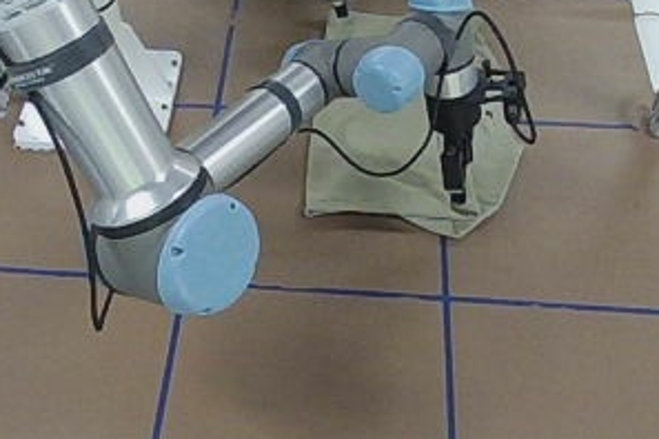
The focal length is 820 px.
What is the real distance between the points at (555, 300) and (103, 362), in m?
0.679
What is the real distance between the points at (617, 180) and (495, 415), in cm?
52.8
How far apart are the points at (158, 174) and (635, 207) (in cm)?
92.3
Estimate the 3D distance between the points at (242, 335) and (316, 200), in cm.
27.6
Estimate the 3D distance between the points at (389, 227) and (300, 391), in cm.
33.4
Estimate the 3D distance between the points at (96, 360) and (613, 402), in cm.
73.1
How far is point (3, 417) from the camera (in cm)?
112.3
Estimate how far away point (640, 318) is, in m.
1.222
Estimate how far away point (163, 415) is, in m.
1.124
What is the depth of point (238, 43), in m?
1.589
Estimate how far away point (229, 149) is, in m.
0.960
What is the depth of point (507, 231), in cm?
132.2
